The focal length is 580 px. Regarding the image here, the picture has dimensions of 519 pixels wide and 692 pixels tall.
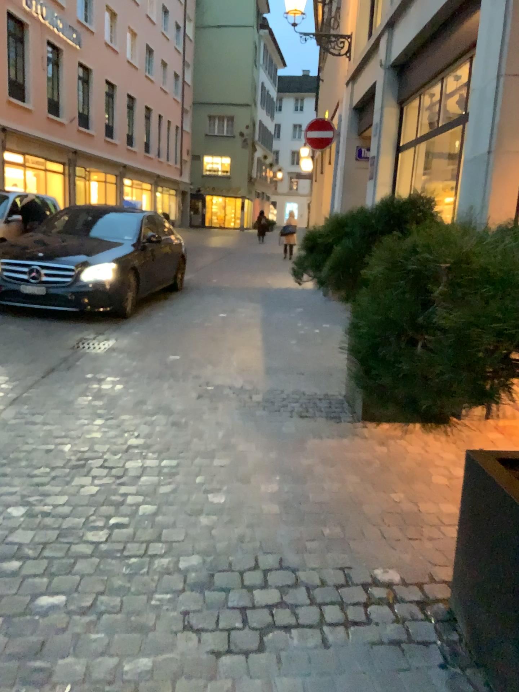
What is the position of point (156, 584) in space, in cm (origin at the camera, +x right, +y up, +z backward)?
(-37, -89, -209)

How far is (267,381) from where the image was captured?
4.70m

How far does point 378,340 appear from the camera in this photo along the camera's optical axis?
4.97 feet

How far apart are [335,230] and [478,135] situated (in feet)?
3.58

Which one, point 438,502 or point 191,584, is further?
point 438,502

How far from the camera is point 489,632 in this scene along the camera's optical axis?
5.39 ft

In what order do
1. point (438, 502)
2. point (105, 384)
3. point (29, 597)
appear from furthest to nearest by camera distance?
point (105, 384), point (438, 502), point (29, 597)

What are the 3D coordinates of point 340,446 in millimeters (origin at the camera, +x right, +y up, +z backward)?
(485, -636, -3422)

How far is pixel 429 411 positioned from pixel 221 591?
1079mm

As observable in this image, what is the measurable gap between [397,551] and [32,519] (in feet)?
5.08

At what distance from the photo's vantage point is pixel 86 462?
10.2 feet

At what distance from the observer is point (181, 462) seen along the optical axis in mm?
3146

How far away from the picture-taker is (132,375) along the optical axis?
4820 mm

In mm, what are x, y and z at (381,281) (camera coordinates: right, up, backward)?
(305, 142, -1441)

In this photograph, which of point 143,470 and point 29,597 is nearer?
point 29,597

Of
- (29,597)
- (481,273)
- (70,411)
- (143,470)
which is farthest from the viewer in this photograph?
(70,411)

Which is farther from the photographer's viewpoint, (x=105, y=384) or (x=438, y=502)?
(x=105, y=384)

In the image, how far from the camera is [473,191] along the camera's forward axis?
378 centimetres

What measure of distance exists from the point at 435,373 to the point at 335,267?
8.28ft

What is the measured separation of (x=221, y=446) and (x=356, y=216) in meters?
1.72

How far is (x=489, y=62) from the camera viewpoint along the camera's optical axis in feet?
12.0

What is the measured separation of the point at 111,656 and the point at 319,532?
1.02m

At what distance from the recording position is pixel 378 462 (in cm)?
319
